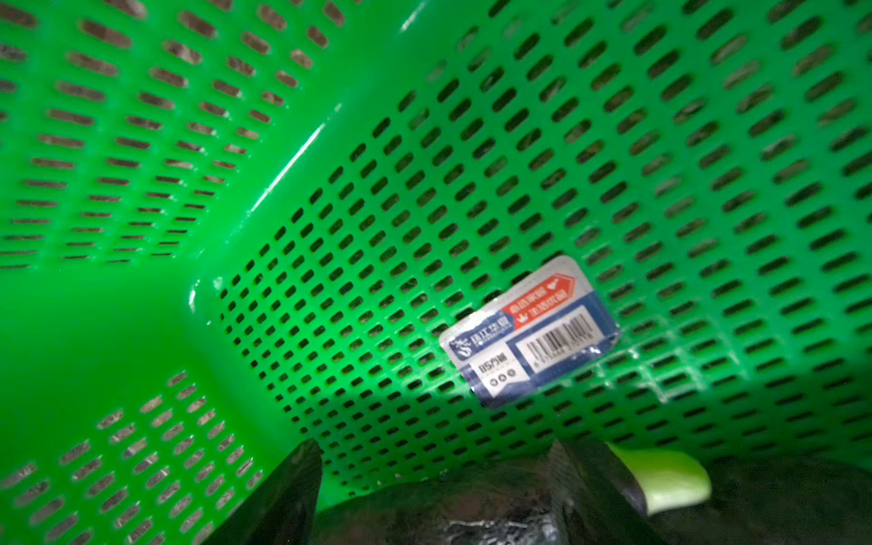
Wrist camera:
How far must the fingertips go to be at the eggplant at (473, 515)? approximately 1 in
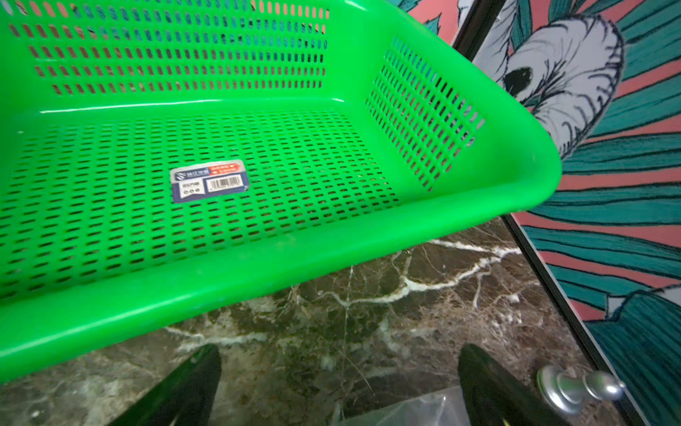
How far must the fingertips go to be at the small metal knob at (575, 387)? approximately 7 in
